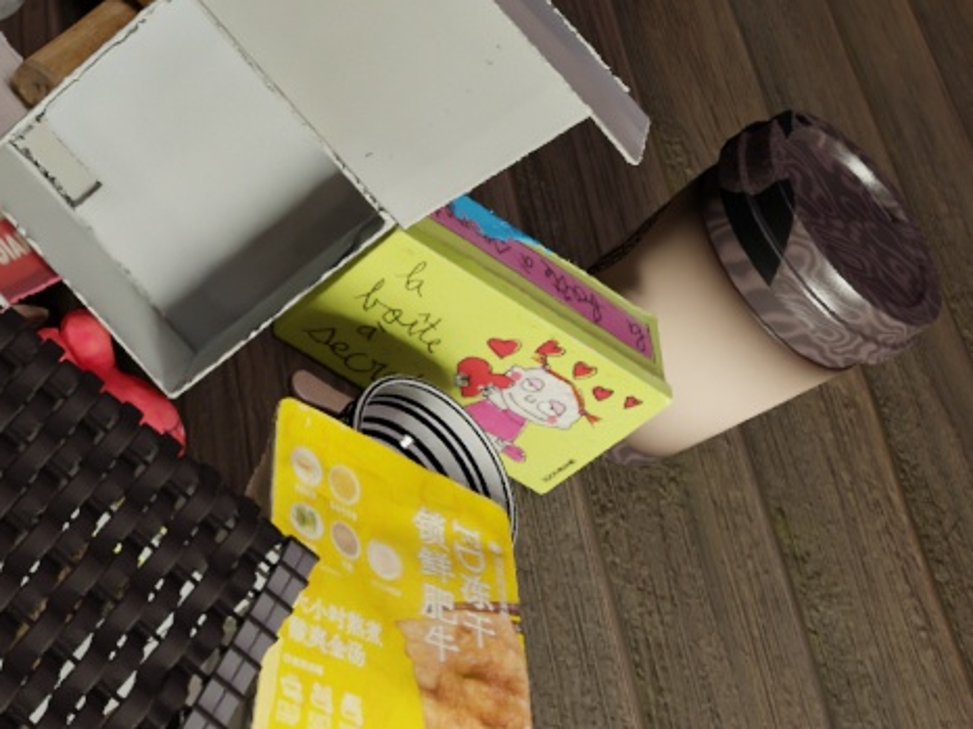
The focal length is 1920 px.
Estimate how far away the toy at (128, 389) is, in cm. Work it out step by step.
Endpoints: (43, 326), (186, 448)
Physical size ≈ 9.5 cm
Apparent size = √((186 − 43)² + (448 − 326)²) = 188 px
Distance = focal length × physical size / apparent size = 1920 × 9.5 / 188 = 97.0 cm
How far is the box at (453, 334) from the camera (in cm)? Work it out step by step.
Endpoints: (360, 256), (634, 430)
Physical size ≈ 19.7 cm
Apparent size = √((634 − 360)² + (430 − 256)²) = 325 px
Distance = focal length × physical size / apparent size = 1920 × 19.7 / 325 = 116.4 cm
